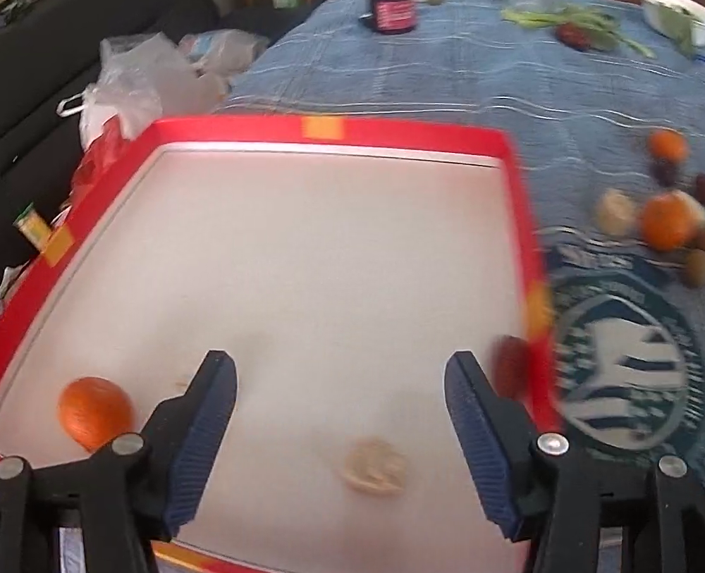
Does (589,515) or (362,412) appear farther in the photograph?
(362,412)

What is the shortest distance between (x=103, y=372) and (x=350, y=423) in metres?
0.120

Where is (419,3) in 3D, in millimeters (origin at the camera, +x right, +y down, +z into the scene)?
(96, -388, 504)

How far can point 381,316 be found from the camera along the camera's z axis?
0.206 m

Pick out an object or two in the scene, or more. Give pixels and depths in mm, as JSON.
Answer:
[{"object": "dark red-brown fruit", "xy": [511, 366], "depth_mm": 172}, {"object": "red-rimmed white tray", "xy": [522, 207], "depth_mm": 218}, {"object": "white bowl", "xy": [651, 4], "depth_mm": 410}, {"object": "pale lumpy fruit", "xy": [377, 466], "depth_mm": 148}, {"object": "dark jar", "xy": [391, 10], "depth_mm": 415}]

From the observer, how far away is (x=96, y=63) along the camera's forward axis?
82.2cm

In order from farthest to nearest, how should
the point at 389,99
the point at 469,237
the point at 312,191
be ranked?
the point at 389,99
the point at 312,191
the point at 469,237

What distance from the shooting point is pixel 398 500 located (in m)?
0.152

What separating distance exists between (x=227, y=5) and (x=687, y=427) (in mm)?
1763

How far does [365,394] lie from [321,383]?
2.0 centimetres

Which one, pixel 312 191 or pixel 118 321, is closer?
pixel 118 321

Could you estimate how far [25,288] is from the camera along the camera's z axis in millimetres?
185

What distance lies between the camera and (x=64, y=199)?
0.803m

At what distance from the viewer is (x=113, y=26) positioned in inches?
33.06

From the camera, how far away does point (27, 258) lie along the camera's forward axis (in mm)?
736

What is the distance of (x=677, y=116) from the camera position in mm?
303

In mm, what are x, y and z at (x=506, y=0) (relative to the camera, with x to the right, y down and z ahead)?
(210, -375, 462)

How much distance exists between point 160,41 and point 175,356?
30.16 inches
